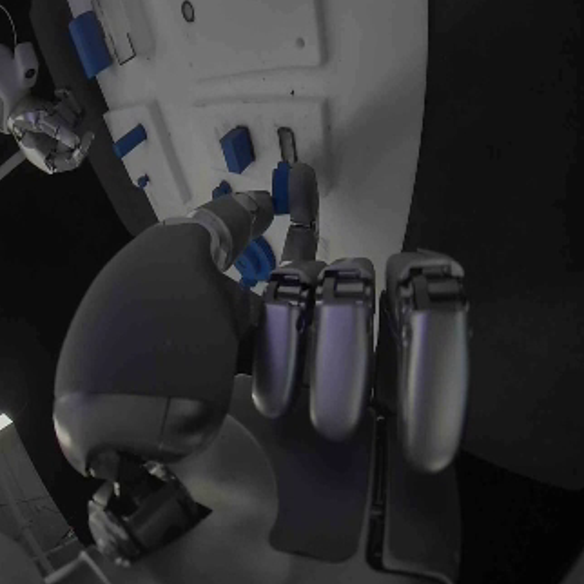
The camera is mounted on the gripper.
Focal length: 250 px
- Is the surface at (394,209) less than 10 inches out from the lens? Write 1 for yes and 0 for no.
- 1
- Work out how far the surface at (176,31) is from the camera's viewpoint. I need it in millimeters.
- Close to 117 millimeters.
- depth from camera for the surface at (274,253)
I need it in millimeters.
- I'd estimate 242 millimeters.
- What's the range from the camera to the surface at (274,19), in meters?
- I'd say 0.091 meters.
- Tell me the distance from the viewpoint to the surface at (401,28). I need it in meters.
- 0.077 meters, roughly.
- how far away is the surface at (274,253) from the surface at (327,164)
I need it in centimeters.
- Just about 11.3 centimeters.
